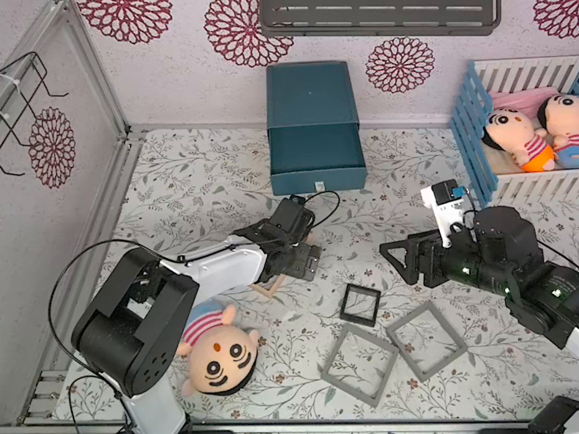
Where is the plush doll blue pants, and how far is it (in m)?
(568, 117), 1.045 m
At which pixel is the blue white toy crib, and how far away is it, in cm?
(525, 128), 103.8 cm
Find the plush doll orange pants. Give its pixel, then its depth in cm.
(510, 131), 104.9 cm
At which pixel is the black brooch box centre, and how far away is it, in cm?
(360, 304), 93.0 cm
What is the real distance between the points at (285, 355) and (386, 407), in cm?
20.1
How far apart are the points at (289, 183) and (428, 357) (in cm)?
41.7
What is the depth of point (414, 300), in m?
0.931
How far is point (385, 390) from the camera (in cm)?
82.3
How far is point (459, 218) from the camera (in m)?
0.657
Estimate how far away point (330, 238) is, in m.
1.026
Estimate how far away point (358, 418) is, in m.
0.796
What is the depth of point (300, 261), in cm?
86.9
